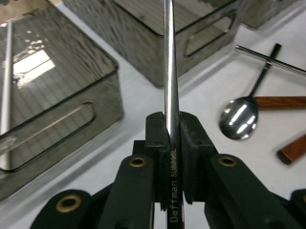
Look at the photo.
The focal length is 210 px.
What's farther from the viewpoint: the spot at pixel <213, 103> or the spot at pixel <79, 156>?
spot at pixel <213, 103>
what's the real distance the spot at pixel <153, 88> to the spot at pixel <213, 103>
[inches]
2.9
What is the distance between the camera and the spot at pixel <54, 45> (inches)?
11.4
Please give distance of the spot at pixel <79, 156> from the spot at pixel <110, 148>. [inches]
1.2
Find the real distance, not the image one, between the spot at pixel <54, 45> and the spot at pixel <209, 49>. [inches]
8.4
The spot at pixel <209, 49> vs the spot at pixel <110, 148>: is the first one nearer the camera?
no
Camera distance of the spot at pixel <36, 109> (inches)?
9.2
